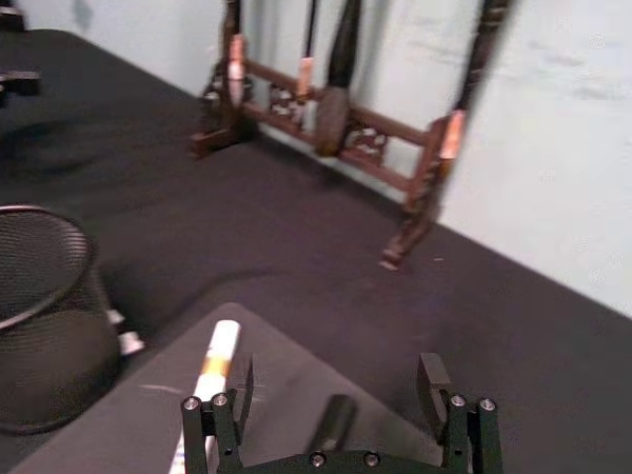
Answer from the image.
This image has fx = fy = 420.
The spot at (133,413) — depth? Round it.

It's roughly 24 cm from the lens.

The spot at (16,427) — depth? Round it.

It's roughly 22 cm from the lens.

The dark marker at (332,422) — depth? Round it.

It's roughly 23 cm from the lens.

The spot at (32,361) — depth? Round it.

It's roughly 19 cm from the lens.

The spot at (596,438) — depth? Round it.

It's roughly 26 cm from the lens.

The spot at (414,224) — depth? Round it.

It's roughly 36 cm from the lens.

